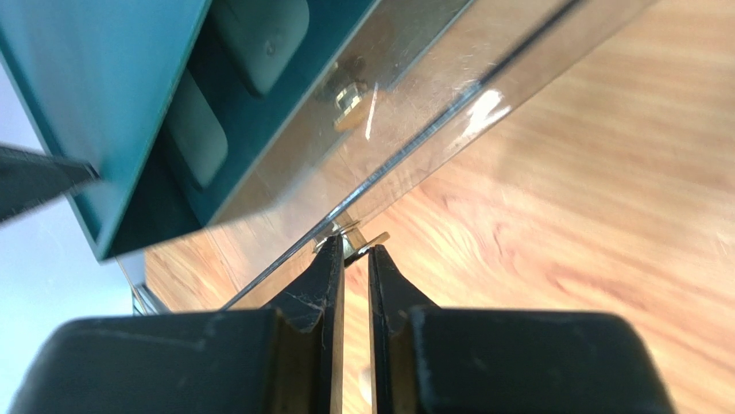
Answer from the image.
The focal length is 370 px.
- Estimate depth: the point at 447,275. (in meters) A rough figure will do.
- 0.27 meters.
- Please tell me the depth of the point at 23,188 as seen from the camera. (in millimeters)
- 196 millimeters.
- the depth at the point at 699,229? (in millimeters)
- 180 millimeters.
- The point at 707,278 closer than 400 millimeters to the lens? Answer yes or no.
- Yes.
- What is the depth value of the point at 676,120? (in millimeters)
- 176 millimeters.
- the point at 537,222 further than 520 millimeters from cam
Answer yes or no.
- No.
